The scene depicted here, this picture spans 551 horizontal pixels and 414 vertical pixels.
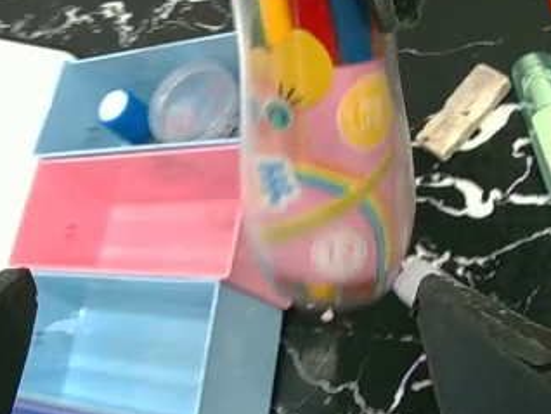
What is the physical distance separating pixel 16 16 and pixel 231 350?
0.467m

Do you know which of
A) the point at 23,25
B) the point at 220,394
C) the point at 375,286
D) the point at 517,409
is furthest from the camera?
the point at 23,25

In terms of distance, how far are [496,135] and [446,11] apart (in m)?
0.093

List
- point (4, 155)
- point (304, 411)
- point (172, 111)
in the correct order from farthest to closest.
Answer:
point (4, 155) > point (172, 111) > point (304, 411)

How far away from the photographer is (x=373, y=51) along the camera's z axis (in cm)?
16.0

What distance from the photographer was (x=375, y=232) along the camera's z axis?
179 mm

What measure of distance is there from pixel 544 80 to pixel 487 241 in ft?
0.290

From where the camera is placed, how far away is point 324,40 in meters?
0.154

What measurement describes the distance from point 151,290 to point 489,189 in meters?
0.197

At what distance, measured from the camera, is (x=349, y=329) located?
0.373 meters

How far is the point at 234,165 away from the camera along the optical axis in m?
0.385

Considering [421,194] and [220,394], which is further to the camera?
[421,194]

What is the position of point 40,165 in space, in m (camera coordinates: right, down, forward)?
(-0.153, -0.027, 0.432)

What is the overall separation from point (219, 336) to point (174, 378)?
9.4 cm

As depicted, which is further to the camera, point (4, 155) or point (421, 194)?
point (4, 155)

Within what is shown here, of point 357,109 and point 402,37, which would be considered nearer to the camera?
point 357,109

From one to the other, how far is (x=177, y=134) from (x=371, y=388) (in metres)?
0.185

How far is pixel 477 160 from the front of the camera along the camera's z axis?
37.2 centimetres

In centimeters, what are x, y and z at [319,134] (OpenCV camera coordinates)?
(1.1, -1.8, 16.5)

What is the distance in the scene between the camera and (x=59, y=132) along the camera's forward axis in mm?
454

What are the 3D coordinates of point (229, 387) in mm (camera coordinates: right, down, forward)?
(-23, 91, 340)

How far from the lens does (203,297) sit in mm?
388

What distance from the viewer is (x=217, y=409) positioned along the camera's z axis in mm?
331
